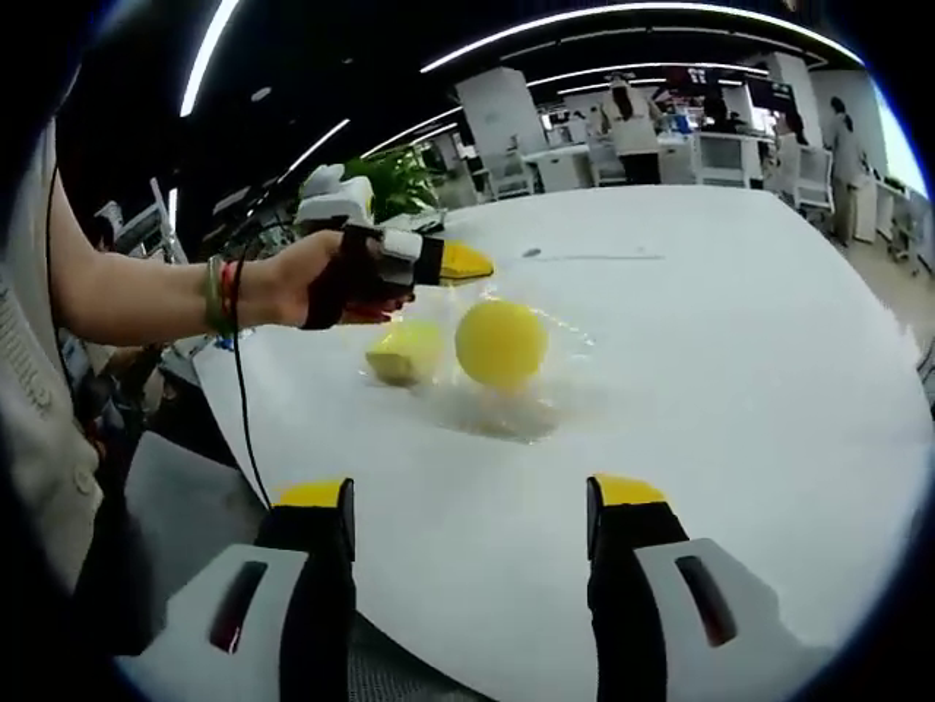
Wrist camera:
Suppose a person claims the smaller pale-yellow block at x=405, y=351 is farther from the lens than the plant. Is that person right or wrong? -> wrong
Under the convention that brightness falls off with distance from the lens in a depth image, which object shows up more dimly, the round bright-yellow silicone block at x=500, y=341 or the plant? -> the plant
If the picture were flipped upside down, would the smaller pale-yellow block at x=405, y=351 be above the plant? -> yes
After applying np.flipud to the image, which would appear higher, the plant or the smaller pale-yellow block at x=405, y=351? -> the smaller pale-yellow block
